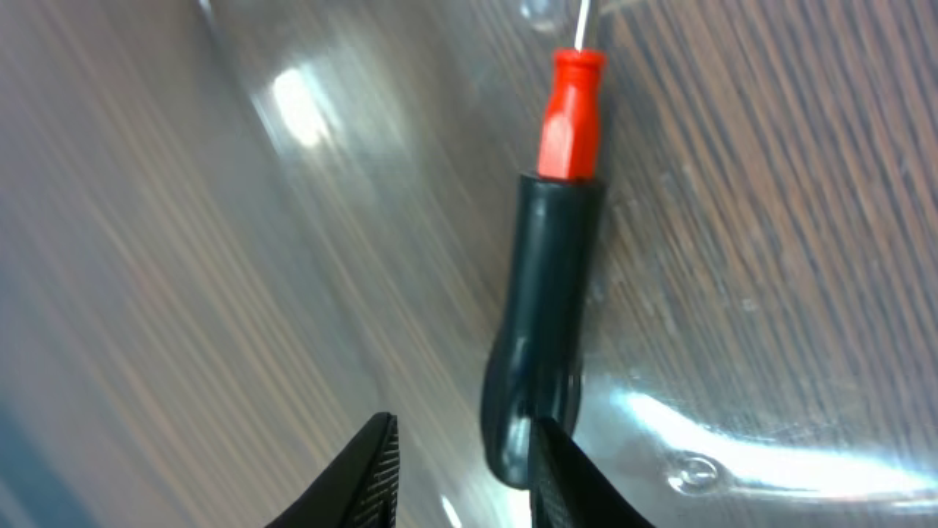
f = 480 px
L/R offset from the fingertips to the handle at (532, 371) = Right by 1.6 centimeters.
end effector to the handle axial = 1.6 centimeters.
